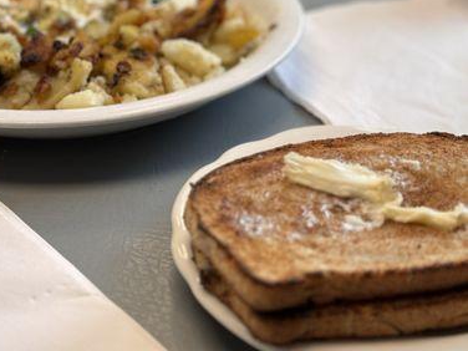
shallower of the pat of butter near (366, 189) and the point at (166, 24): The pat of butter near (366, 189).
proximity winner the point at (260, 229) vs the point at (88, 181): The point at (260, 229).
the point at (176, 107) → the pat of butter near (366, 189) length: 4 inches.
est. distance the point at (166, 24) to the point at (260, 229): 8 inches.
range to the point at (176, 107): 21 inches.
